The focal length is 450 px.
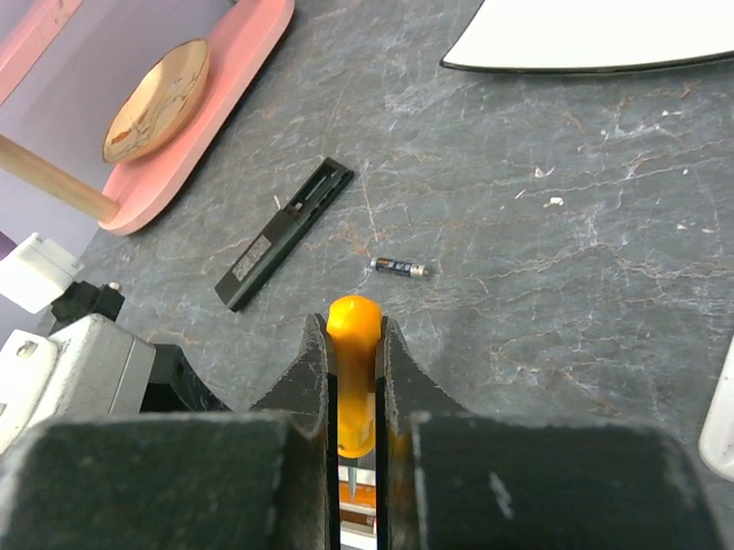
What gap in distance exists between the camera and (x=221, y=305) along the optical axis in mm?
388

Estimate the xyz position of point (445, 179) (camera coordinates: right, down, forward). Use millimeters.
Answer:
(56, -68, 314)

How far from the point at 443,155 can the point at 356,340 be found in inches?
9.35

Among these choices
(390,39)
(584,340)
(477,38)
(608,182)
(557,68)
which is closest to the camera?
(584,340)

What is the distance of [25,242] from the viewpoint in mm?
137

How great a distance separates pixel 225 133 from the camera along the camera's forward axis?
53.6cm

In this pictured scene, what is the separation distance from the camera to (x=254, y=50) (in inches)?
20.99

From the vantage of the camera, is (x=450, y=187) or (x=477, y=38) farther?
(x=477, y=38)

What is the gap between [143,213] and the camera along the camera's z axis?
1.644ft

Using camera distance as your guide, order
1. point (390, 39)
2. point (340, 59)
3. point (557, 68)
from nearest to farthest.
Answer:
point (557, 68), point (390, 39), point (340, 59)

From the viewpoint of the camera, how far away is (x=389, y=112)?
0.382 meters

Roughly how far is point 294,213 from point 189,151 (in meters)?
0.212

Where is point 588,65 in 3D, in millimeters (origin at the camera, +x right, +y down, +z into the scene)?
(136, -127, 269)

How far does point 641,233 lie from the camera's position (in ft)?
0.743

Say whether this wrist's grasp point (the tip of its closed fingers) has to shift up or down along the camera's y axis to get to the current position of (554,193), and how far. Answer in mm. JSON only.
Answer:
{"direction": "up", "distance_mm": 67}

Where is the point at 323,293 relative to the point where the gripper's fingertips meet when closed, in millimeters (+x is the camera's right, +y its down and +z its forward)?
(-28, -5, 179)

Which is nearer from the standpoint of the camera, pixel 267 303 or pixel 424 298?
pixel 424 298

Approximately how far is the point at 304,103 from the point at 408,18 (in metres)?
0.131

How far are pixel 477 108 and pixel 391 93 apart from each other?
9.5 centimetres

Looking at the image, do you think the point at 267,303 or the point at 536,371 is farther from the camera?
the point at 267,303

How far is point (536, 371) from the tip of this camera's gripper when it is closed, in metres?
0.119

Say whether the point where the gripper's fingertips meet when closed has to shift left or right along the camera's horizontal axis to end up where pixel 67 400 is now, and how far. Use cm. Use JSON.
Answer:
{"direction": "left", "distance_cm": 7.6}

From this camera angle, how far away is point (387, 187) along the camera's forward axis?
34.3cm

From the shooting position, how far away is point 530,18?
317 millimetres

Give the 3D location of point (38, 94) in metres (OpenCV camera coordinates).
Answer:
(-0.442, -0.245, 0.600)

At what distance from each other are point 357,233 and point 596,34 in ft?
0.662

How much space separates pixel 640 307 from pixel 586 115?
0.131 m
